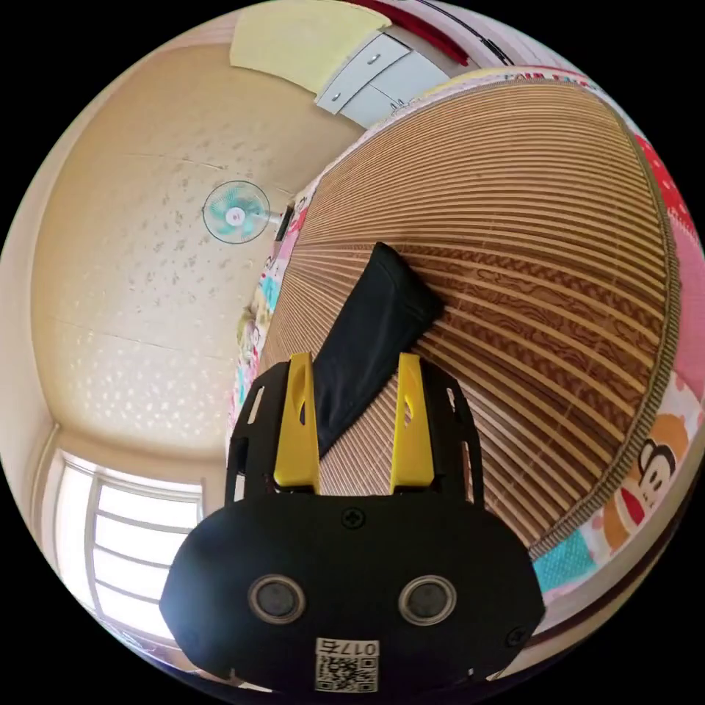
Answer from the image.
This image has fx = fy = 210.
1. Farther one, the spot at pixel (213, 393) or the spot at pixel (221, 453)?
the spot at pixel (221, 453)
2. Farther one, the spot at pixel (428, 308) or the spot at pixel (383, 409)?
the spot at pixel (383, 409)
3. Farther one, the spot at pixel (214, 296) or the spot at pixel (208, 364)?
the spot at pixel (208, 364)
4. How far is the spot at pixel (234, 276) from where the picture was taken?
1.24 m
